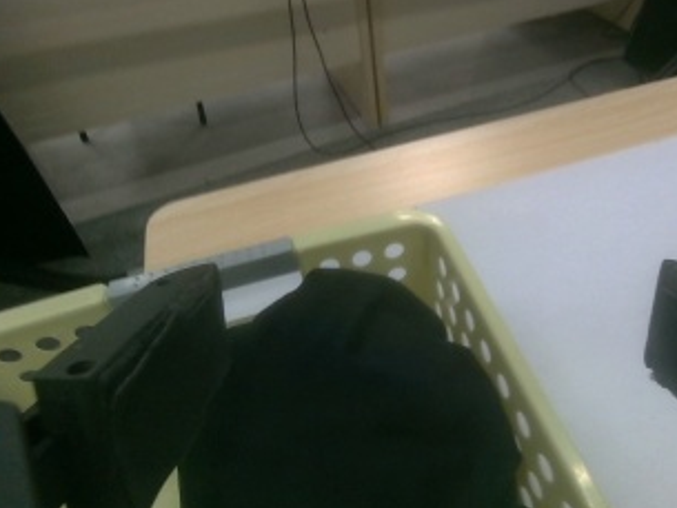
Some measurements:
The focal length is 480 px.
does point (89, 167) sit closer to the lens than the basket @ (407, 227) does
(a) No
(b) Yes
a
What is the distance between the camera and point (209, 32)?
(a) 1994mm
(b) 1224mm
b
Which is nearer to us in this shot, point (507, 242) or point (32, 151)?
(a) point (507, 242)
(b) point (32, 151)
a
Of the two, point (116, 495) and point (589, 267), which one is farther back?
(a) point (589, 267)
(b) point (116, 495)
a
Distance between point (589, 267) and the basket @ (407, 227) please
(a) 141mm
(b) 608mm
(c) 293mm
a
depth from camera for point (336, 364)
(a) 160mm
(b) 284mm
a
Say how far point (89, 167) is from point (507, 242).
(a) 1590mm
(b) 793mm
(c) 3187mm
a
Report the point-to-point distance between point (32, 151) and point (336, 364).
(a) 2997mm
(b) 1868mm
b
